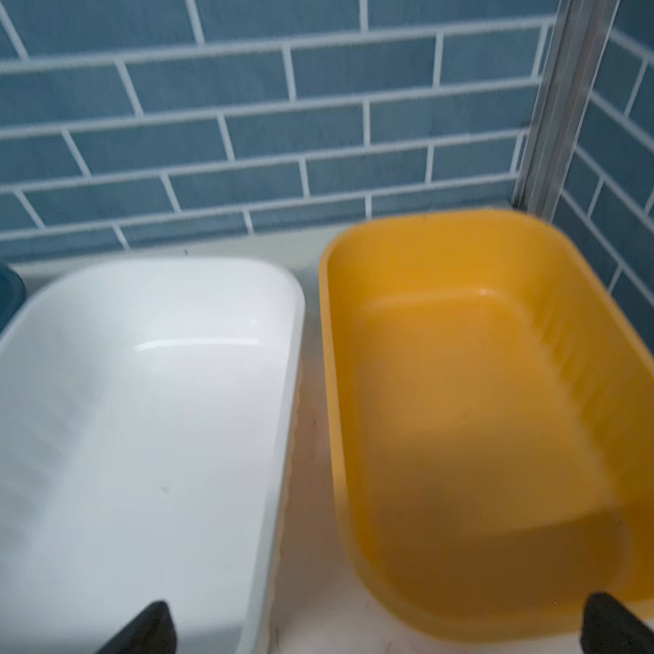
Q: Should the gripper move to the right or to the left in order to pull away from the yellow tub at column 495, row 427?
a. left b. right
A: a
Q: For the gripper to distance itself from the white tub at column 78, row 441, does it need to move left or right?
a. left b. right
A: b
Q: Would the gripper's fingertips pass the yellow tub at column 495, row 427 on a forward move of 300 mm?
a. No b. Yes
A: b
